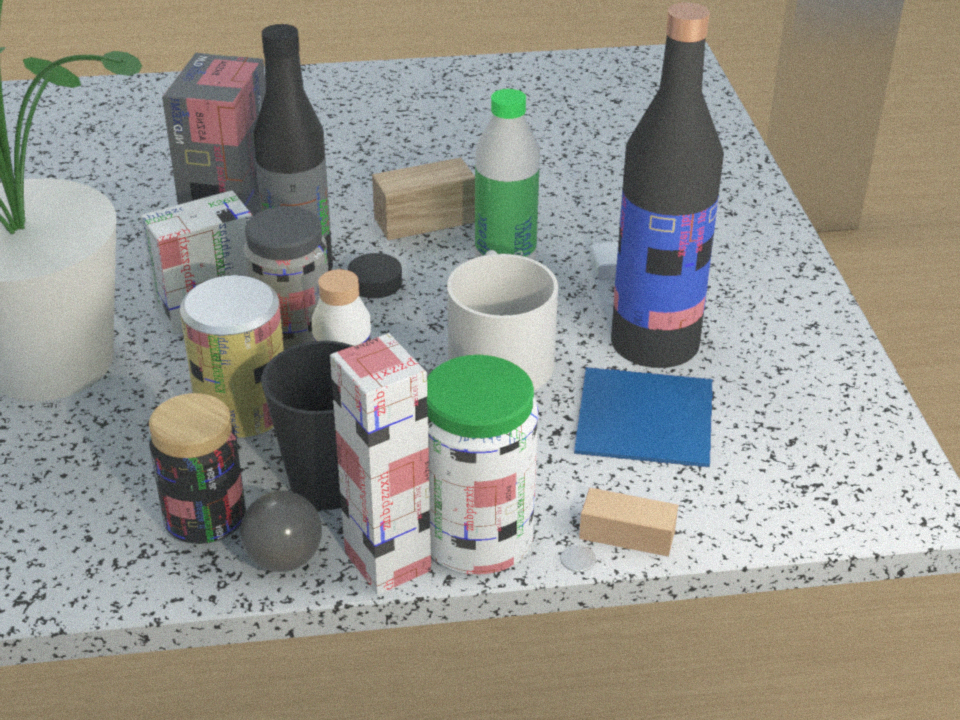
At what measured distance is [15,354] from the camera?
112.2 cm

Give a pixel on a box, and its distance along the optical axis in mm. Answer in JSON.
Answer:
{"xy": [628, 521], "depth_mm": 1020}

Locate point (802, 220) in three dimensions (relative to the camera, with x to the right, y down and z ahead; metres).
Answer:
(0.310, -0.134, 1.382)

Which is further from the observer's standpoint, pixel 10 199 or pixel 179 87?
pixel 179 87

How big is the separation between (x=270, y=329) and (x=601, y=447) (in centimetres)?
27.0

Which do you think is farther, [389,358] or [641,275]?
[641,275]

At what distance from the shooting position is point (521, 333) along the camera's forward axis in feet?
3.718

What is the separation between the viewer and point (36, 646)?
97.7 centimetres

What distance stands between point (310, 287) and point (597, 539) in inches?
12.21

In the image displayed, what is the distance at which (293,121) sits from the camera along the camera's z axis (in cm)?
120.2

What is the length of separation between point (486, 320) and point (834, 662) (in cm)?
94.0

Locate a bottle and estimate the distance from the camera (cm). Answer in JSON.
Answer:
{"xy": [668, 207], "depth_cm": 110.4}

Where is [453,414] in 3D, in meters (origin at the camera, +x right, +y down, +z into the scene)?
(-0.017, 0.035, 0.933)

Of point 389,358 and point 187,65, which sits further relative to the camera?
point 187,65

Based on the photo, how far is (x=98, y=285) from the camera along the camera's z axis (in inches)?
44.14

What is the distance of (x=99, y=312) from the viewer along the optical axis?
1140 mm

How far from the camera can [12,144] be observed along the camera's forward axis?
148.8 centimetres

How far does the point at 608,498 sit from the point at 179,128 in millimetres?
502

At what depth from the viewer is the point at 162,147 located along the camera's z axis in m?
1.485
